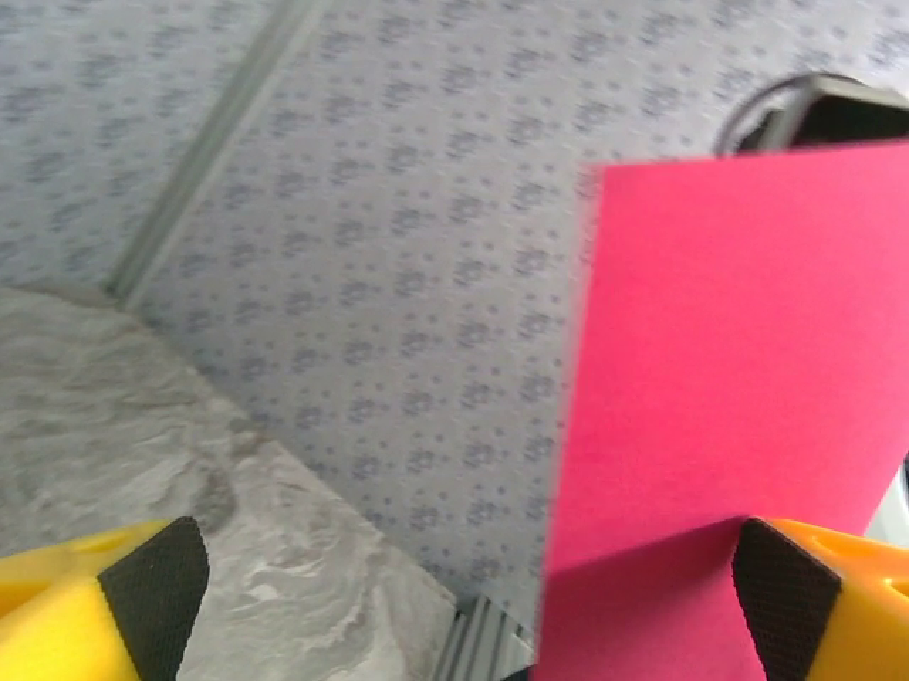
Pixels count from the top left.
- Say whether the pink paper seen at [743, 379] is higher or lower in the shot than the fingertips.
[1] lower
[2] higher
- [2]
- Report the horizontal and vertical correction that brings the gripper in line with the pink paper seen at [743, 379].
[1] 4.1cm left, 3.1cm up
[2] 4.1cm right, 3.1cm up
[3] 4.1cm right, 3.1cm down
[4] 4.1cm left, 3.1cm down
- [2]
